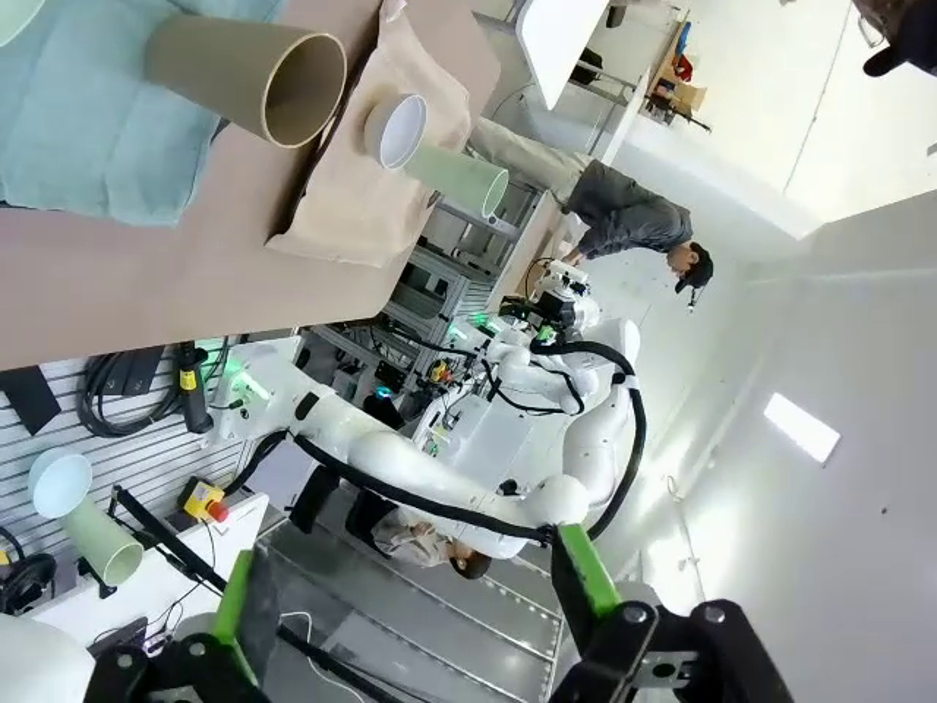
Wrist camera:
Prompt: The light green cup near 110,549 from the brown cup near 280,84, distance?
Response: 64.2 centimeters

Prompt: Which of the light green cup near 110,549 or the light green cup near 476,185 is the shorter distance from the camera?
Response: the light green cup near 110,549

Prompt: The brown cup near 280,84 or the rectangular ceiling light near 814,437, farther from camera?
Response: the rectangular ceiling light

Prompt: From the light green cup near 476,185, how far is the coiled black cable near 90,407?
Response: 67.5 centimeters

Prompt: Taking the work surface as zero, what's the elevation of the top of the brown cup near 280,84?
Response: 16.5 centimeters

